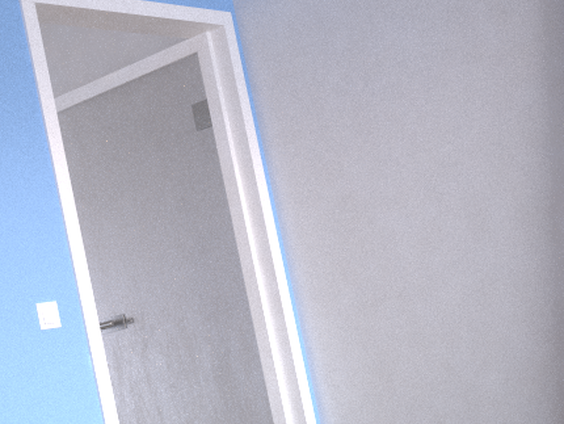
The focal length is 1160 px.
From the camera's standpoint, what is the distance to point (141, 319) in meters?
4.66

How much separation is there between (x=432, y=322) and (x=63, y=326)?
1296mm

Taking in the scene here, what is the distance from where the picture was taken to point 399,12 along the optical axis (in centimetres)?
406

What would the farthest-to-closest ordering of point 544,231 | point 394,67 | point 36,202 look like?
point 394,67 → point 544,231 → point 36,202

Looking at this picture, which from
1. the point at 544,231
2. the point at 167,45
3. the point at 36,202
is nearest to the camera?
the point at 36,202

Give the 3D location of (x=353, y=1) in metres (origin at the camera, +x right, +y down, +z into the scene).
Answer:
(0.24, -0.72, 4.17)

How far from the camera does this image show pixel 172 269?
4560 millimetres

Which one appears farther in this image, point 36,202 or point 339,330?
point 339,330

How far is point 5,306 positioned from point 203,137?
1.38 metres

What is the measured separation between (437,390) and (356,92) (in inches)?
42.3

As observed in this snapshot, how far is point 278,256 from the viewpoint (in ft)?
14.2

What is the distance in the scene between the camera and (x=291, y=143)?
4.36 meters

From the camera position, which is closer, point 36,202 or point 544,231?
point 36,202

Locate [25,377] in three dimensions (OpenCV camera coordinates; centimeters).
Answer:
(-74, 48, 330)

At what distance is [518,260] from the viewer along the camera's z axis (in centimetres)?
382

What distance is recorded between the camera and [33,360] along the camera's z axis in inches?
131

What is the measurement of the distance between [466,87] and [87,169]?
5.48ft

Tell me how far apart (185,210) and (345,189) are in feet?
2.21

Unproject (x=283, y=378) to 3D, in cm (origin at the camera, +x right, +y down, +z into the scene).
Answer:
(1, 62, 429)

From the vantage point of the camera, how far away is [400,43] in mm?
4064

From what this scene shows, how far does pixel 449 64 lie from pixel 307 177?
0.68 metres

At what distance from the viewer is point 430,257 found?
4.01 m

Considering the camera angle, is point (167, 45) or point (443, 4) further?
point (167, 45)
